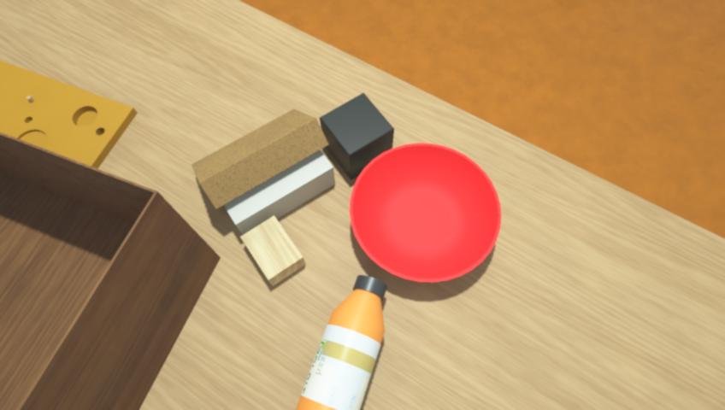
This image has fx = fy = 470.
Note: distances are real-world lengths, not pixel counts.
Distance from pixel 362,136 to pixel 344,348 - 8.1 in
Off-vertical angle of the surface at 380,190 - 48°
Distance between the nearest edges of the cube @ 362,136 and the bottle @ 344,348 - 4.5 in
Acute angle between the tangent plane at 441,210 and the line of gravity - 90°
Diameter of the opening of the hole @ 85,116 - 1.1 in
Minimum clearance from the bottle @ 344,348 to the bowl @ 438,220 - 0.4 in
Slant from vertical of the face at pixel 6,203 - 90°
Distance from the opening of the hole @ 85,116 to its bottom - 0.4 in
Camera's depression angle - 66°
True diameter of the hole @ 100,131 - 0.4 in
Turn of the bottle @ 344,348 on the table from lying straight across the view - 71°
